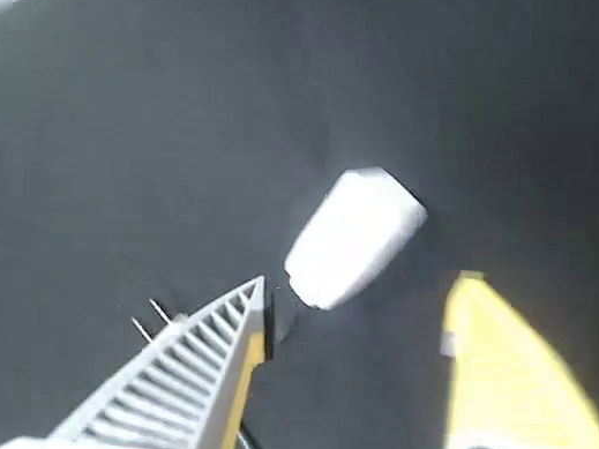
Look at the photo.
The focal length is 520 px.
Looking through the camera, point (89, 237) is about 23.6cm away.
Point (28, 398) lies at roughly 24.1cm from the camera.
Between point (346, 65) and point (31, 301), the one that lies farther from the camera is point (31, 301).
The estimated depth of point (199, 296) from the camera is 21.9cm.
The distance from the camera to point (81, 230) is 23.8cm.
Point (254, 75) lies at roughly 21.6cm from the camera.
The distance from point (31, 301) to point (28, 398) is 4.4cm.
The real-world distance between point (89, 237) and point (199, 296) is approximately 6.0cm.
